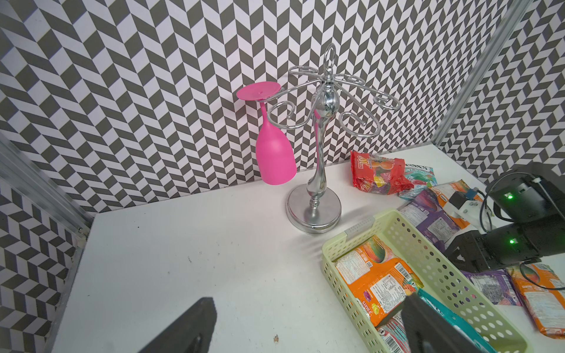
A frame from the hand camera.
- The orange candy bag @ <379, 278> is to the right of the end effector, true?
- Yes
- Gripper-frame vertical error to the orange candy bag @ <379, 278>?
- Down: 26.0 cm
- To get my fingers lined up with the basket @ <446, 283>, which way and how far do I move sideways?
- Right: 28.1 cm
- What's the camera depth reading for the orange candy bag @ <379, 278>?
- 42.1 cm
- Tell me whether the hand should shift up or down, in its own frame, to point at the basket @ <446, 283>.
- Down
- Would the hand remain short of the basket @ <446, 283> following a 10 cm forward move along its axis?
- Yes
